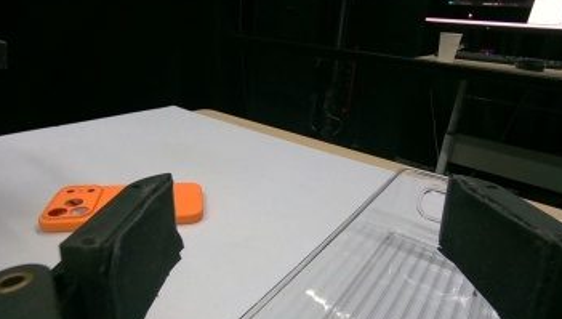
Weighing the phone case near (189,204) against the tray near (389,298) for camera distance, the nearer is the tray.
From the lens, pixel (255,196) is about 16 in away.
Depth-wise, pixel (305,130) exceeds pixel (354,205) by 56 in.
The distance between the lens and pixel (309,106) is 70 in.
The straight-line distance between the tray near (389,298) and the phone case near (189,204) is 8 in.
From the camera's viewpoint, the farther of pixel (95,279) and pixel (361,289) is pixel (361,289).
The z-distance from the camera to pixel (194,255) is 12 in.
